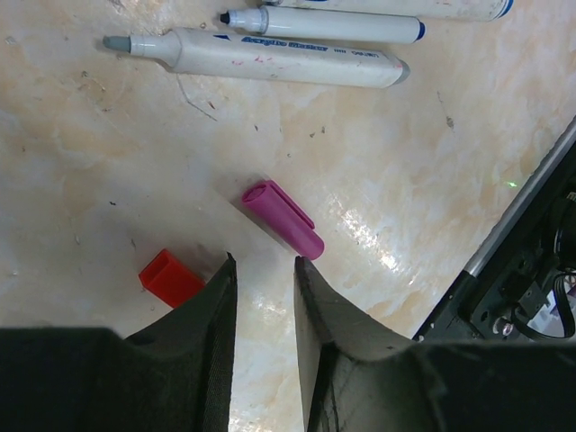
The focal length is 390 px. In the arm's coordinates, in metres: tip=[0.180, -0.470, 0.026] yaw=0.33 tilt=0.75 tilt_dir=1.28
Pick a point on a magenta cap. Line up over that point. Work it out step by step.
Magenta cap: pixel (265, 200)
Going straight down, the gripper lands at: (256, 257)
Offset right in the image ≈ -0.001 m
Offset up in the image ≈ 0.027 m
Image right, in the arm's axes = (cos(yaw), sin(yaw)) = (cos(0.33), sin(0.33)) = (0.946, 0.324)
Image up, in the arm's axes = (-sin(yaw), cos(yaw)) = (-0.324, 0.946)
Move = offset right · image right + offset up · image up = -0.001 · (0.946, 0.324) + 0.027 · (-0.324, 0.946) = (-0.010, 0.025) m
Goal = tip + move = (0.180, -0.470) + (-0.010, 0.025) = (0.170, -0.445) m
Length of the move = √((-0.010)² + 0.025²) = 0.027 m
Lined up to begin with (within 0.02 m)? 0.027 ≥ 0.02, so no
